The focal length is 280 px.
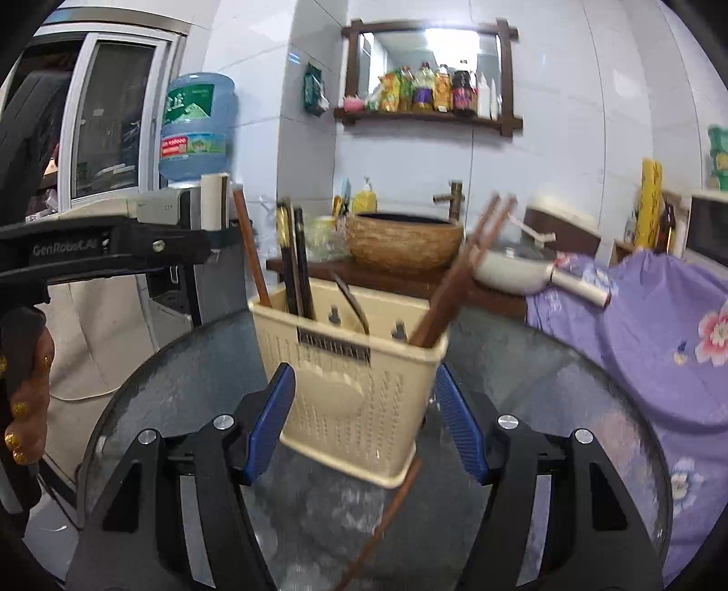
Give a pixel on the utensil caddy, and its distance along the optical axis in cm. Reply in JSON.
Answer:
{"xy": [360, 378], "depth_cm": 17.5}

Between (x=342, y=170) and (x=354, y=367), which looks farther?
(x=342, y=170)

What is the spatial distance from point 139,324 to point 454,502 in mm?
1199

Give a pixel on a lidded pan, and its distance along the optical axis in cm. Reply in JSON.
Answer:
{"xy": [510, 266], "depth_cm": 63.6}

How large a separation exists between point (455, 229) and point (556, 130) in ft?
2.265

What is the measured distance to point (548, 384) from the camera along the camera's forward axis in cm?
34.5

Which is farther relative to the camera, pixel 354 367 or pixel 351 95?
pixel 351 95

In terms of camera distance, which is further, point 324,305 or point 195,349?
point 195,349

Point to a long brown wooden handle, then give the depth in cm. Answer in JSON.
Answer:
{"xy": [250, 252], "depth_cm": 20.2}

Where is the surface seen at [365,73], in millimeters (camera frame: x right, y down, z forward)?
(8, -992, 976)

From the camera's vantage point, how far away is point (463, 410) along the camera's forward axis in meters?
0.086

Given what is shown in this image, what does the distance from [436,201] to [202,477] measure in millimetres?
1011

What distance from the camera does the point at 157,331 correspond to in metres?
0.923

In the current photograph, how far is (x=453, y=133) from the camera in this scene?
951 millimetres

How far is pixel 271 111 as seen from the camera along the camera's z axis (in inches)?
30.10

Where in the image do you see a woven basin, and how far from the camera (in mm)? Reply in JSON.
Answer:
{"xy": [404, 239], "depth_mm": 737}

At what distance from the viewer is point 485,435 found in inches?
2.86

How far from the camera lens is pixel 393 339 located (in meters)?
0.232

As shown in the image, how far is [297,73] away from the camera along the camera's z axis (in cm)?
75.4

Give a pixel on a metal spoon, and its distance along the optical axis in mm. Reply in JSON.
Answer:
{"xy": [353, 303], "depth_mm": 228}

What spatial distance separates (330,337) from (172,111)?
0.969m

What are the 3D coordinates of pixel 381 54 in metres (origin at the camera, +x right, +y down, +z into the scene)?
(0.080, -1.077, 0.916)
